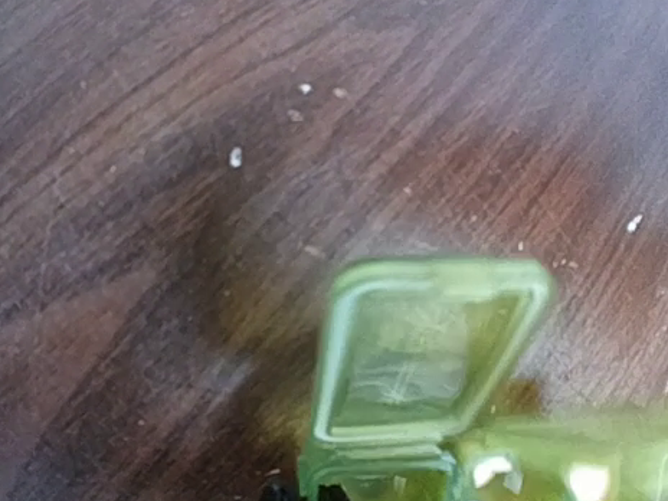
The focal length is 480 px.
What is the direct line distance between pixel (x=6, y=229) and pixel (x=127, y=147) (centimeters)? That's roughly 3.0 cm.
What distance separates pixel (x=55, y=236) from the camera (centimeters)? The camera is 8.3 cm from pixel (x=55, y=236).
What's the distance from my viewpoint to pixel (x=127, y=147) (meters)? Depth: 0.088 m.
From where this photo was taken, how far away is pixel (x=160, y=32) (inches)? Close to 3.5 in.
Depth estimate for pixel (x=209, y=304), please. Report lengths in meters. It's 0.094 m away.
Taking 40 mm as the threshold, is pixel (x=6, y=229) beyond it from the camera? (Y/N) Y
